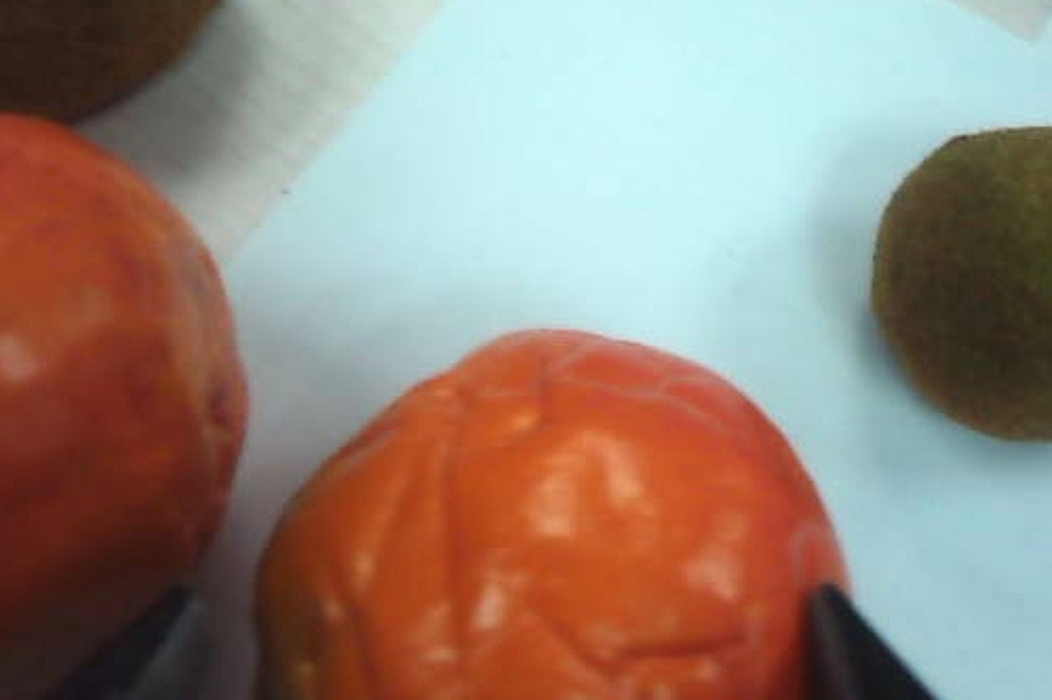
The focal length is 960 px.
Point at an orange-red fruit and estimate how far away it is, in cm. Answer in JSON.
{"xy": [574, 538], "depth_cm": 8.9}
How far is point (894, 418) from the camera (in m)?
0.19
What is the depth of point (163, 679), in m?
0.08
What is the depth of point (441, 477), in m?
0.10
